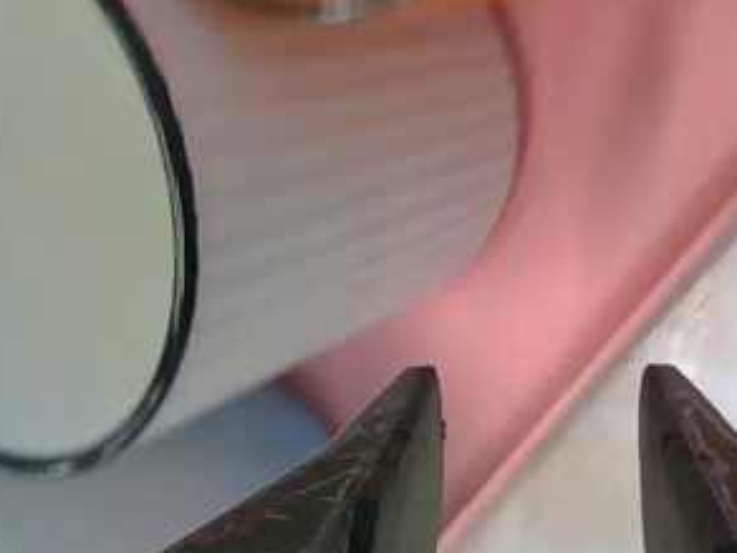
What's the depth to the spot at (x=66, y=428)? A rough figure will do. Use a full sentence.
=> From the viewpoint of this photo, the spot at (x=66, y=428) is 174mm away.
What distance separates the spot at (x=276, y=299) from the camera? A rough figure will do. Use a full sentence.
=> The camera sees the spot at (x=276, y=299) at a depth of 169mm.
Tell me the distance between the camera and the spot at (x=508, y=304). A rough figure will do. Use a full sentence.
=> Along the camera's viewing axis, the spot at (x=508, y=304) is 237mm out.
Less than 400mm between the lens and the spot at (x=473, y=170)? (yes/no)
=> Yes
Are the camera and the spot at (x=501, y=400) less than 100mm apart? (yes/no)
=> No
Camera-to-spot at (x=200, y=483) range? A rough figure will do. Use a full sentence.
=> The image puts the spot at (x=200, y=483) at a depth of 239mm.
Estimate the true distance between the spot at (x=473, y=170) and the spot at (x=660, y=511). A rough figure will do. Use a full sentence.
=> distance from the spot at (x=473, y=170) to the spot at (x=660, y=511) is roughly 101mm
